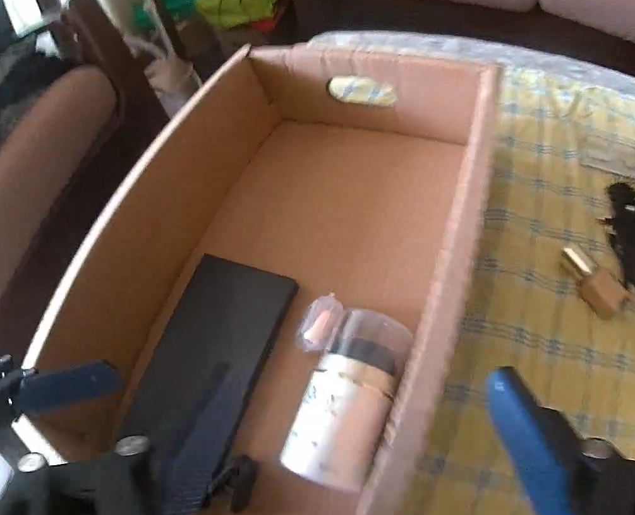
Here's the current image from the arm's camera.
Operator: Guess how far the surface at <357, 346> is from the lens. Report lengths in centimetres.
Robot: about 20.5 cm
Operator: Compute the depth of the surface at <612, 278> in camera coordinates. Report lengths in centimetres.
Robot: about 20.9 cm
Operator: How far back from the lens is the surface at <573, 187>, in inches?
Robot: about 10.7 in
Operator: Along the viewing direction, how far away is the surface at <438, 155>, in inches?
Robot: about 12.5 in
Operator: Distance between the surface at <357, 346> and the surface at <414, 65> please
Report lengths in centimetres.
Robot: about 21.0 cm
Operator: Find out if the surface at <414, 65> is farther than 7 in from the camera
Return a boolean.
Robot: true
